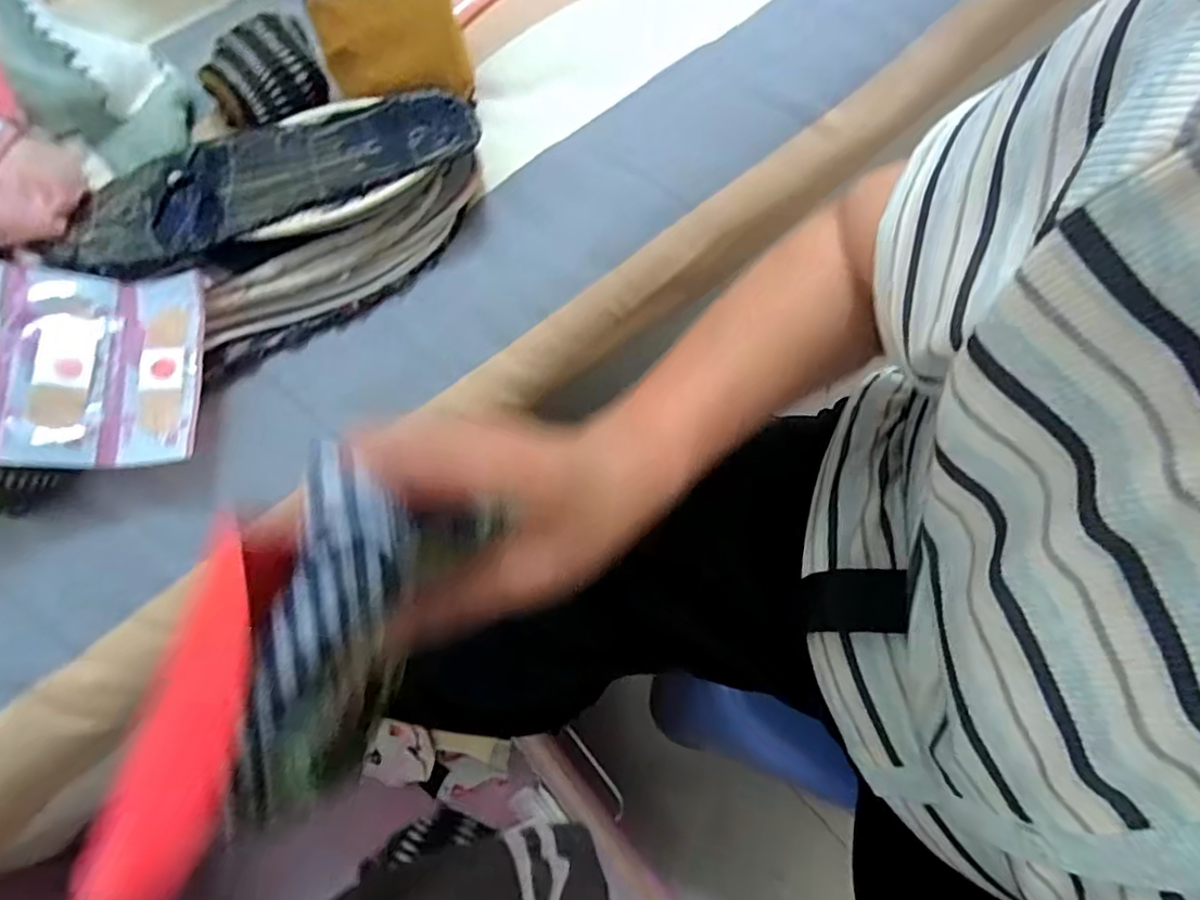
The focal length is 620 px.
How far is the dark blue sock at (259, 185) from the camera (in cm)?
32.0
